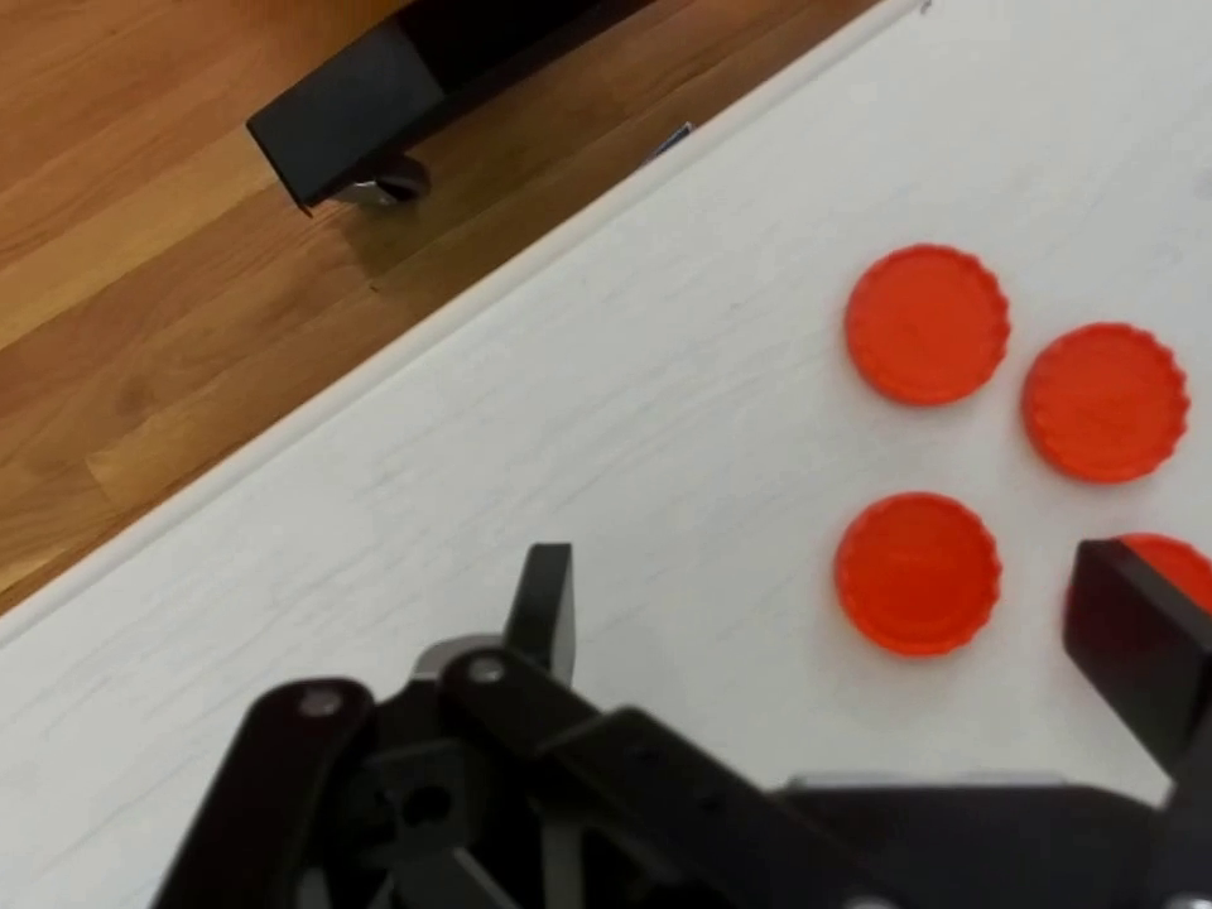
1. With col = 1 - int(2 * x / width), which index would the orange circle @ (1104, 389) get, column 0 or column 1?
Column 0.
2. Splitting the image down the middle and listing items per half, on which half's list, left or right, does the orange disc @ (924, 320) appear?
Right.
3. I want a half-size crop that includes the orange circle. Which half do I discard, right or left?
Left.
